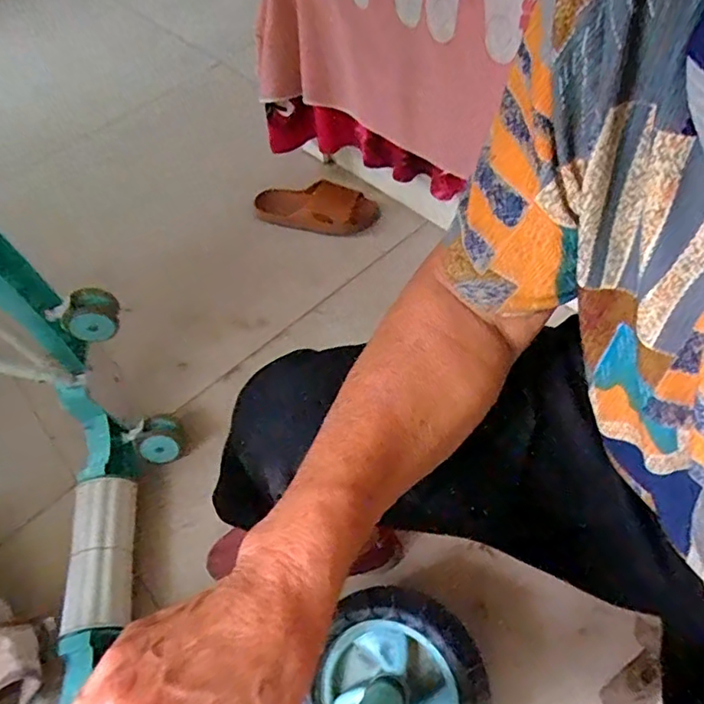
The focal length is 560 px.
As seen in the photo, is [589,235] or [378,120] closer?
[589,235]

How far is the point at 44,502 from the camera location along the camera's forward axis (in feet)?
2.869

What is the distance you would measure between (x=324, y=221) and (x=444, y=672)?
0.765 meters

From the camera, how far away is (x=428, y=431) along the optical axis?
0.989 feet

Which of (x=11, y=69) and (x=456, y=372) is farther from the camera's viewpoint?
(x=11, y=69)

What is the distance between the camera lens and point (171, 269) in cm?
121.3

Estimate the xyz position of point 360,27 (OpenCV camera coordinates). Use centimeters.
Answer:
(1.3, -47.1, 81.7)

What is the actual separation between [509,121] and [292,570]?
8.89 inches

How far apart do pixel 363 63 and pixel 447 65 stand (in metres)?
0.131

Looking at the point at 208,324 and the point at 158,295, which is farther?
the point at 158,295

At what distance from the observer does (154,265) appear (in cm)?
120.2

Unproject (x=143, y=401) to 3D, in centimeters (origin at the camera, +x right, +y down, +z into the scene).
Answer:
(-31.0, 7.3, 83.4)

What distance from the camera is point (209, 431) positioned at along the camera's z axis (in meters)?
0.839

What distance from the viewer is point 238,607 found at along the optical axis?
0.746ft

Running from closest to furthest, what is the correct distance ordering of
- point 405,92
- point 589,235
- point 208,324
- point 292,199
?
point 589,235 → point 405,92 → point 208,324 → point 292,199

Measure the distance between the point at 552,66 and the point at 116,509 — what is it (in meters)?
0.712

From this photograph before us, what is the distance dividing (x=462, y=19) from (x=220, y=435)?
0.648 meters

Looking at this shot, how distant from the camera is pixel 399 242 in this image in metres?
1.028

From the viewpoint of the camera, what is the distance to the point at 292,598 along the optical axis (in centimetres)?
23.0

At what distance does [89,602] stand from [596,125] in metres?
0.704

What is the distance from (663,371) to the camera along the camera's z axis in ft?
0.878

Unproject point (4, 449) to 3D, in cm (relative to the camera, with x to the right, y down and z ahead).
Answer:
(-51.3, 14.4, 82.8)

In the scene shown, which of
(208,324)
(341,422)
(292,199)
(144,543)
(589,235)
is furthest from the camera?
(292,199)
